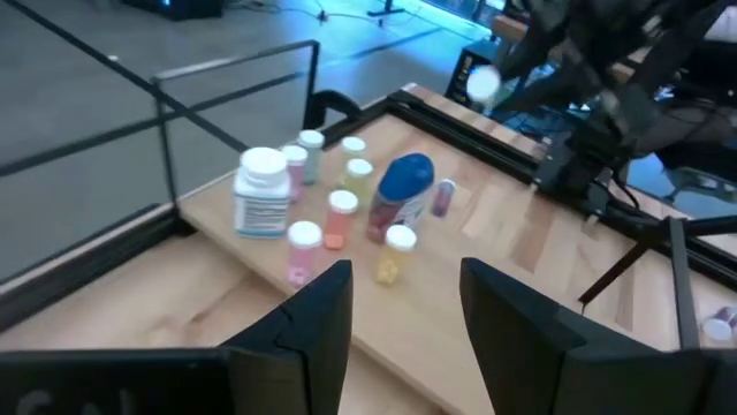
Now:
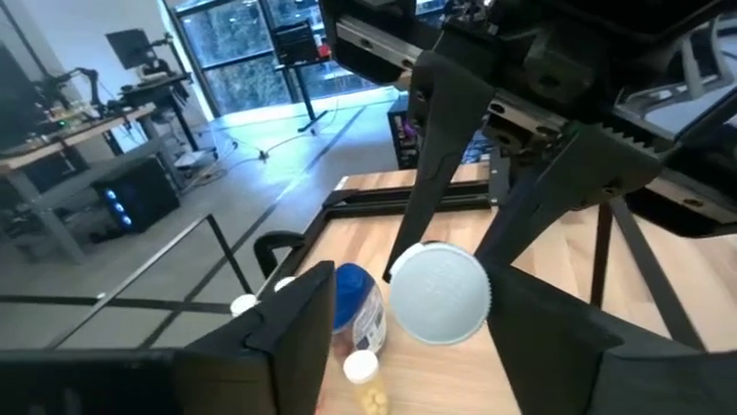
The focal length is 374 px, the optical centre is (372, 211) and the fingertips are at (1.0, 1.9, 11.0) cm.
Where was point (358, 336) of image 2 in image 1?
[400, 216]
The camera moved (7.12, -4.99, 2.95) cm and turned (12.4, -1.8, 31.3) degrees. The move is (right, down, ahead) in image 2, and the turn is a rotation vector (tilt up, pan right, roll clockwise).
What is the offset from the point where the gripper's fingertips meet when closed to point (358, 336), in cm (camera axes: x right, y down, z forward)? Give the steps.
Match in image 1: (400, 216)
Lens distortion: small
Corrected for the turn = (400, 216) rotated by (-12.4, 1.8, -31.3) degrees = (433, 275)
Parallax in x = 433 - 358 = 75 px
Pixels from centre = 433 - 372 = 61 px
Depth = (focal length × move right - pixels from centre × move ahead) / parallax = (374 × 7.12 - 61 × 2.95) / 75 = (2662.88 - 179.95) / 75 = 2482.93 / 75 = 33.1 cm
Right of the camera = (x - centre x) × depth / focal length = (358 - 372) × 33.1 / 374 = -1.2 cm
Down from the camera = (y - centre y) × depth / focal length = (336 - 211) × 33.1 / 374 = 11.1 cm
Offset = (right, down, depth) - fingertips = (-1.2, 11.1, 33.1) - (1.0, 1.9, 11.0) = (-2.2, 9.2, 22.1) cm
If I closed now, would that point be between the fingertips? no
